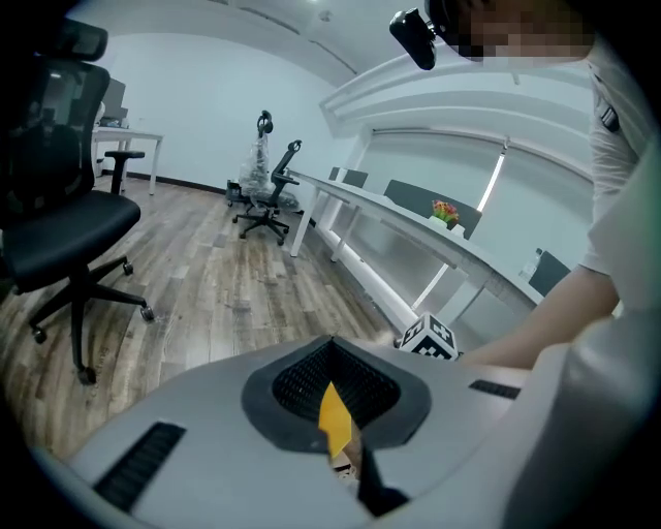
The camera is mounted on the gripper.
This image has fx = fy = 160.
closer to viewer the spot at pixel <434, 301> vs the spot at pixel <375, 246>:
the spot at pixel <434, 301>
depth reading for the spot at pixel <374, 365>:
0.06 m
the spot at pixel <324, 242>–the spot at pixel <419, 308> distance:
1.47 m
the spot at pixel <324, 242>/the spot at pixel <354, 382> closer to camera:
the spot at pixel <354, 382>
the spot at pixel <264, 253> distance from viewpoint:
1.31 m
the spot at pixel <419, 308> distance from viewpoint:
1.24 m
